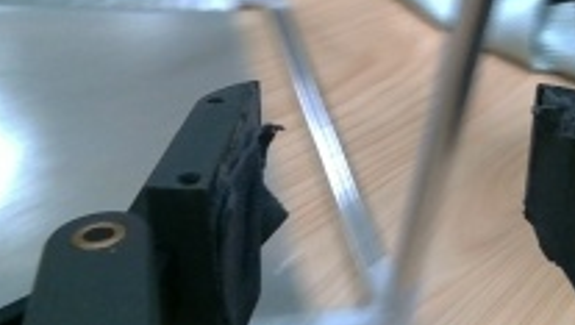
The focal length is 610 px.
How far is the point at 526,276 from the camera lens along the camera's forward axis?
0.775 feet

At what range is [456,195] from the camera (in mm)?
271

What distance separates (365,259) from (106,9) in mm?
240

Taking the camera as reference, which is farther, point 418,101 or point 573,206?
point 418,101

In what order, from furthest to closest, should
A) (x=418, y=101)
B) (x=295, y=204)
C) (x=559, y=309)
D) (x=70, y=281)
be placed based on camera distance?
(x=418, y=101) > (x=295, y=204) > (x=559, y=309) > (x=70, y=281)

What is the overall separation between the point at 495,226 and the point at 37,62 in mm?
243

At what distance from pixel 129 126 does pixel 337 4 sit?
0.200 m

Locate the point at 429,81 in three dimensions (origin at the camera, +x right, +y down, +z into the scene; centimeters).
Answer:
(8.5, -4.8, 35.1)

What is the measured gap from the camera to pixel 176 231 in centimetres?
7.7

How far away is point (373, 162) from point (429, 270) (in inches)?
2.66

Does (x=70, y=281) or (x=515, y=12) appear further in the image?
(x=515, y=12)

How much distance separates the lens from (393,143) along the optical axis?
0.298 meters

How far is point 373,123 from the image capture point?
1.015ft

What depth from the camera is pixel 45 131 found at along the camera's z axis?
278 mm

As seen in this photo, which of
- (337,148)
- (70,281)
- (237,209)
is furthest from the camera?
(337,148)

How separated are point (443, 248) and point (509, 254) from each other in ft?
0.093

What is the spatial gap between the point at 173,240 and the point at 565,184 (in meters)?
0.057

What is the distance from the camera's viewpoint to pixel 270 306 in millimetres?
215

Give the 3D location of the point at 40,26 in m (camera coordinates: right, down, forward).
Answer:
(-0.140, -0.078, 0.352)

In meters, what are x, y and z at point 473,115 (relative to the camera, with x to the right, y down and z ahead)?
(0.104, -0.026, 0.326)

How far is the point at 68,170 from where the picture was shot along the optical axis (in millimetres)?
260

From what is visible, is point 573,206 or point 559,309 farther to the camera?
point 559,309

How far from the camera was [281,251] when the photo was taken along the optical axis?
0.236 m
